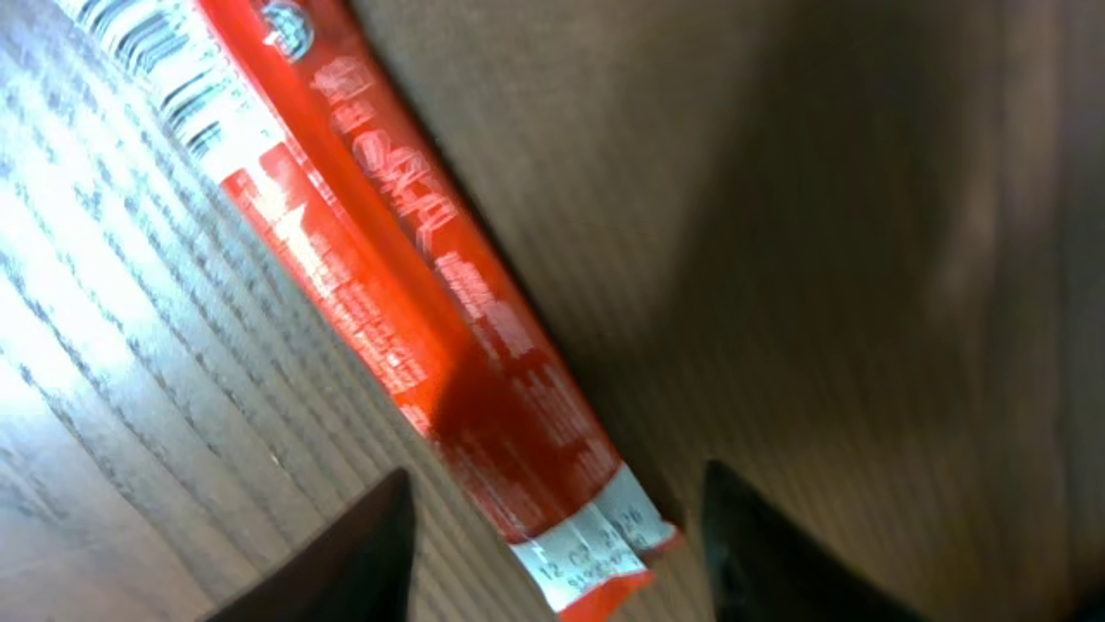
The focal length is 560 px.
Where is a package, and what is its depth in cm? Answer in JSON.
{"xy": [289, 121], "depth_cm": 8.1}
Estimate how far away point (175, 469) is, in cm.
10.5
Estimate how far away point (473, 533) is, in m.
0.12
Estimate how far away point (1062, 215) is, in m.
0.12
